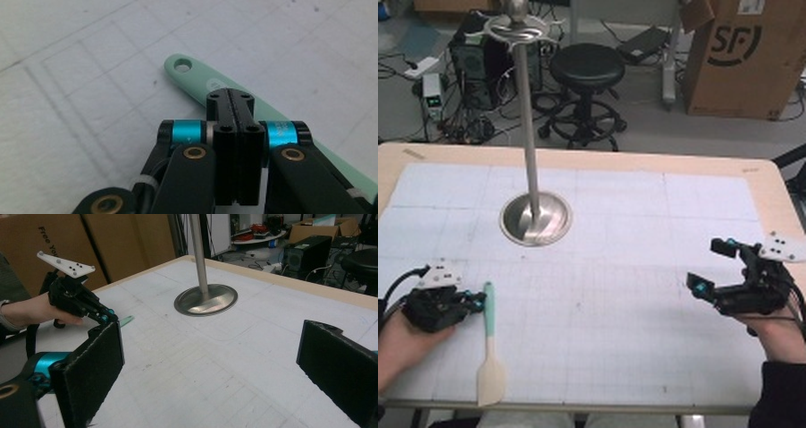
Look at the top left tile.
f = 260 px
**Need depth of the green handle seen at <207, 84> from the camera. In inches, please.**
I'd say 4.2 in.

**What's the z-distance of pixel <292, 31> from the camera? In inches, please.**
It's about 5.5 in away.

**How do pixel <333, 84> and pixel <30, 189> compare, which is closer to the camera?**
Pixel <30, 189> is closer.

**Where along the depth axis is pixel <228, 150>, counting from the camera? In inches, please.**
Depth: 2.9 in.

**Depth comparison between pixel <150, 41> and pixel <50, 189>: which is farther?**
It would be pixel <150, 41>.

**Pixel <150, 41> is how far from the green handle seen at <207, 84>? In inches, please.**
It comes to 1.8 in.

